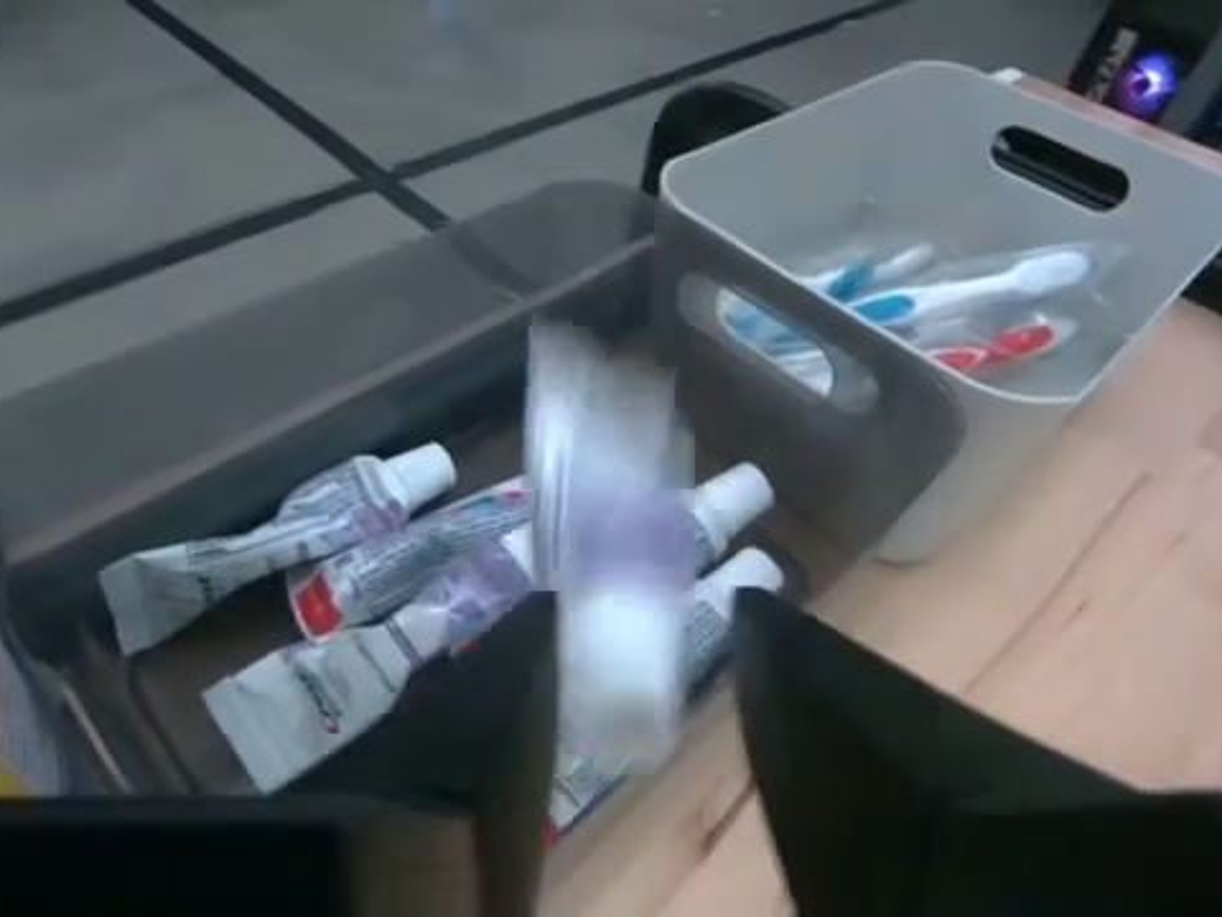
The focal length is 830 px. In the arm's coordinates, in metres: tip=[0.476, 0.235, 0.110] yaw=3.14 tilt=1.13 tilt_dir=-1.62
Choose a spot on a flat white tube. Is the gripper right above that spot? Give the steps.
Flat white tube: pixel (607, 551)
Going straight down, the gripper lands at: (628, 709)
Error right in the image ≈ -0.004 m
Error up in the image ≈ 0.028 m
Image right, in the arm's axes = (cos(yaw), sin(yaw)) = (cos(3.14), sin(3.14)) = (-1.000, 0.002)
Image up, in the arm's axes = (-sin(yaw), cos(yaw)) = (-0.002, -1.000)
Move = error right × image right + error up × image up = -0.004 × (-1.000, 0.002) + 0.028 × (-0.002, -1.000) = (0.004, -0.028) m
Target = tip + move = (0.476, 0.235) + (0.004, -0.028) = (0.480, 0.207) m
Distance to move = √(0.004² + (-0.028)²) = 0.028 m
Lined up (within 0.02 m)? 0.028 ≥ 0.02, so no
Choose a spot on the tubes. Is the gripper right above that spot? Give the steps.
Tubes: pixel (357, 574)
Going straight down, the gripper lands at: (628, 709)
Error right in the image ≈ -0.060 m
Error up in the image ≈ 0.069 m
Image right, in the arm's axes = (cos(yaw), sin(yaw)) = (cos(3.14), sin(3.14)) = (-1.000, 0.002)
Image up, in the arm's axes = (-sin(yaw), cos(yaw)) = (-0.002, -1.000)
Move = error right × image right + error up × image up = -0.060 × (-1.000, 0.002) + 0.069 × (-0.002, -1.000) = (0.060, -0.069) m
Target = tip + move = (0.476, 0.235) + (0.060, -0.069) = (0.536, 0.166) m
Distance to move = √(0.060² + (-0.069)²) = 0.091 m
Lined up (within 0.02 m)? 0.091 ≥ 0.02, so no
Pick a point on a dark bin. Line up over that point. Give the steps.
Dark bin: pixel (243, 406)
Going straight down, the gripper lands at: (628, 709)
Error right in the image ≈ -0.102 m
Error up in the image ≈ 0.119 m
Image right, in the arm's axes = (cos(yaw), sin(yaw)) = (cos(3.14), sin(3.14)) = (-1.000, 0.002)
Image up, in the arm's axes = (-sin(yaw), cos(yaw)) = (-0.002, -1.000)
Move = error right × image right + error up × image up = -0.102 × (-1.000, 0.002) + 0.119 × (-0.002, -1.000) = (0.102, -0.119) m
Target = tip + move = (0.476, 0.235) + (0.102, -0.119) = (0.578, 0.116) m
Distance to move = √(0.102² + (-0.119)²) = 0.157 m
Lined up before moving (within 0.02 m)? 0.157 ≥ 0.02, so no
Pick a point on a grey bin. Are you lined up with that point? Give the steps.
Grey bin: pixel (1146, 255)
Going straight down, the gripper lands at: (628, 709)
Error right in the image ≈ 0.208 m
Error up in the image ≈ 0.208 m
Image right, in the arm's axes = (cos(yaw), sin(yaw)) = (cos(3.14), sin(3.14)) = (-1.000, 0.002)
Image up, in the arm's axes = (-sin(yaw), cos(yaw)) = (-0.002, -1.000)
Move = error right × image right + error up × image up = 0.208 × (-1.000, 0.002) + 0.208 × (-0.002, -1.000) = (-0.208, -0.208) m
Target = tip + move = (0.476, 0.235) + (-0.208, -0.208) = (0.268, 0.027) m
Distance to move = √((-0.208)² + (-0.208)²) = 0.294 m
Lined up (within 0.02 m)? 0.294 ≥ 0.02, so no
